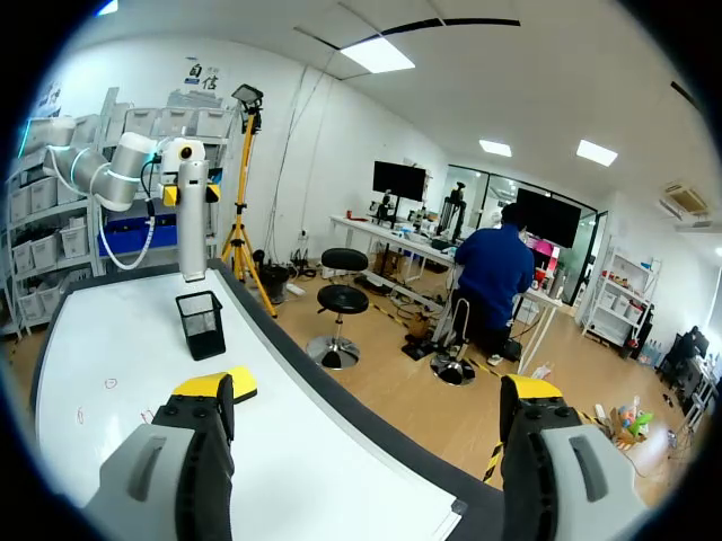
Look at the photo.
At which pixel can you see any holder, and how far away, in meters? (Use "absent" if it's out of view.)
[201, 324], 0.32 meters

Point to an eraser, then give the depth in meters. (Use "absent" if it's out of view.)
[239, 383], 0.30 meters

